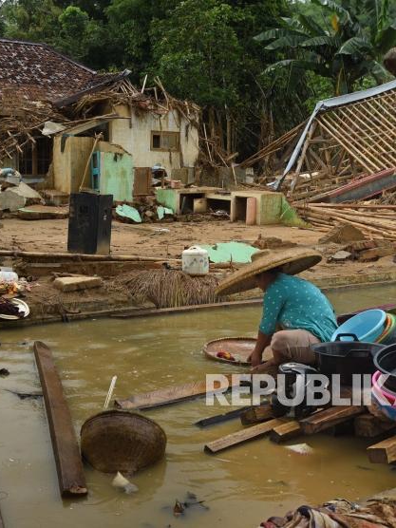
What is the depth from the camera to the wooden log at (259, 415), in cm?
468.0
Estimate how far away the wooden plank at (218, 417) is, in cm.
481.6
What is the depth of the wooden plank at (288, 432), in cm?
435.5
